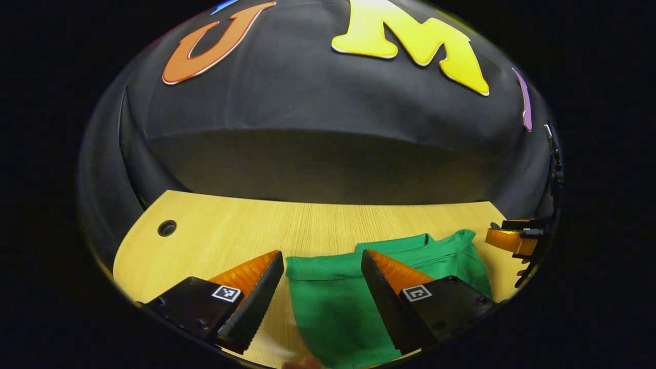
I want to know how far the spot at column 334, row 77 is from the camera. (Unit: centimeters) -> 17.2 cm
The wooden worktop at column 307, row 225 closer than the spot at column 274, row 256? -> no
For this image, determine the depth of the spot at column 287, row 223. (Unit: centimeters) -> 27.2 cm
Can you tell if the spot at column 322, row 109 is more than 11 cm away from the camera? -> yes
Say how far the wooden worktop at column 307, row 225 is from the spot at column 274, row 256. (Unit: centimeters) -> 15.0 cm
